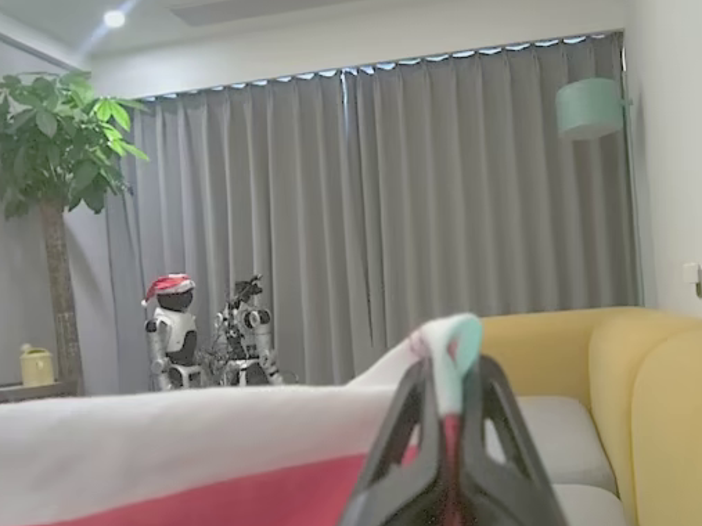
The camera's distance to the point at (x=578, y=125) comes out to 2.98 meters.
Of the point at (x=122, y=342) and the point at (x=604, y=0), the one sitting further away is the point at (x=122, y=342).
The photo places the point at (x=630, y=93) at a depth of 3.36 meters.
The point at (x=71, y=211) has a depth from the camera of 3.58 meters.
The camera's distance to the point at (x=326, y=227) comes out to 3.91 meters.
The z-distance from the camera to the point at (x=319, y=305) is 3.89 meters.
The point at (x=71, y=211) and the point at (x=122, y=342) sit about 0.93 meters from each other.
